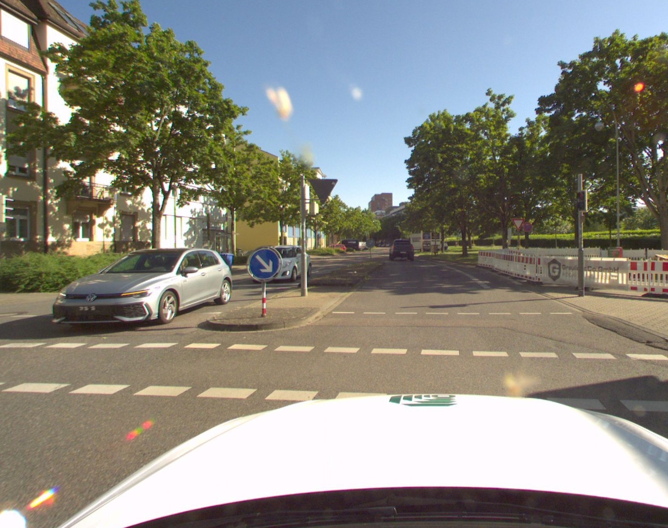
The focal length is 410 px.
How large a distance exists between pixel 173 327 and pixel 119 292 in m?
1.08

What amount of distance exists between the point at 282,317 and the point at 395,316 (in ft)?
7.07

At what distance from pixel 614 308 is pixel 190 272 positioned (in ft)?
30.5

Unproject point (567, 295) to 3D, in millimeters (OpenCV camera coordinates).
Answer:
(6600, 909, 10373)

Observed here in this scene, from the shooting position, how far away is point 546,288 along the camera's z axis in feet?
40.5

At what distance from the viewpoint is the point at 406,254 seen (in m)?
33.3

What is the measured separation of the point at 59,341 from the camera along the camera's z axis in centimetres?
738

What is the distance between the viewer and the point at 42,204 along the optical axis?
86.5ft

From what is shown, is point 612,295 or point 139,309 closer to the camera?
point 139,309

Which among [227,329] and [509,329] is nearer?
[509,329]

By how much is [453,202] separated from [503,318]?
28.6 m

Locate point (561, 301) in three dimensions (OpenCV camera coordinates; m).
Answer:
(5.90, 0.98, 9.56)

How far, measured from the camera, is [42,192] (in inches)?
1038

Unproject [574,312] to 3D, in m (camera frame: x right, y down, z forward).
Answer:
(5.14, 1.06, 7.84)

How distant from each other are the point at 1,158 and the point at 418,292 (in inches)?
912

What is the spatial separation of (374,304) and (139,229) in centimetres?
2863

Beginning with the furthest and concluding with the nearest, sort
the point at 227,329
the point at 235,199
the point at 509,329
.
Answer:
1. the point at 235,199
2. the point at 227,329
3. the point at 509,329

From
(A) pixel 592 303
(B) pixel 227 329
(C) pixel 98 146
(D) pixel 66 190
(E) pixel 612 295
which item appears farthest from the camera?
(D) pixel 66 190

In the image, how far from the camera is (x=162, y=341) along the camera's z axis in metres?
6.89

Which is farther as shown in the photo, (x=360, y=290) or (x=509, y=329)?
(x=360, y=290)

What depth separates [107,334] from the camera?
7.74 meters

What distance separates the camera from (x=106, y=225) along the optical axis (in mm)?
30797

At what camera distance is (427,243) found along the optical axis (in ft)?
184
